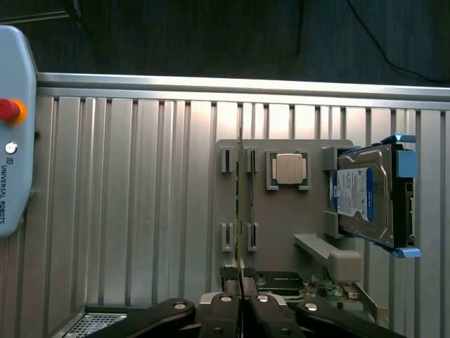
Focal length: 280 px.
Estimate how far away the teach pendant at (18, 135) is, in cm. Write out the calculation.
Real span ≈ 27.6 cm
Edges: (18, 29), (18, 227)
Span in pixels = 227 - 29 = 198 px
Distance from the camera = focal length × real span / span in pixels = 280 × 27.6 / 198 = 39.0 cm
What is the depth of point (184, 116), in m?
0.422
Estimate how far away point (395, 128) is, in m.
0.431
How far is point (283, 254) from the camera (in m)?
0.407
